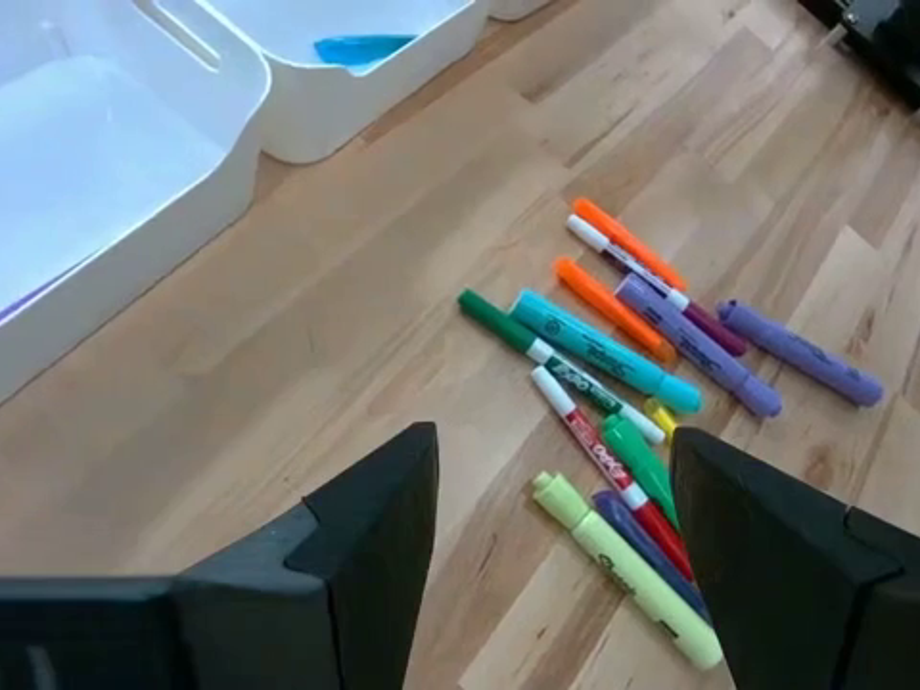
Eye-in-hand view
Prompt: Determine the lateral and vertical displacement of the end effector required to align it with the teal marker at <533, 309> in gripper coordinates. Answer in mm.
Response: Right by 2 mm / down by 40 mm

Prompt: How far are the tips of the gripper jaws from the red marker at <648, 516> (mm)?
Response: About 231 mm

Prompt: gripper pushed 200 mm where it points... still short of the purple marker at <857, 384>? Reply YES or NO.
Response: YES

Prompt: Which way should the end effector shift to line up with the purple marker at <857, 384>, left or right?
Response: Right

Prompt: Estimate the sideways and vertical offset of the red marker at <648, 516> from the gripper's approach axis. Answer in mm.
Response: Right by 61 mm / down by 135 mm

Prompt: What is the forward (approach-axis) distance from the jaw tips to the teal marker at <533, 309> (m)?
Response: About 0.233 m

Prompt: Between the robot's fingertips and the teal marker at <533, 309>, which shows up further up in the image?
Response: The teal marker at <533, 309>

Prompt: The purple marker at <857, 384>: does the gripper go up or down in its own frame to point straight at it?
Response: Down

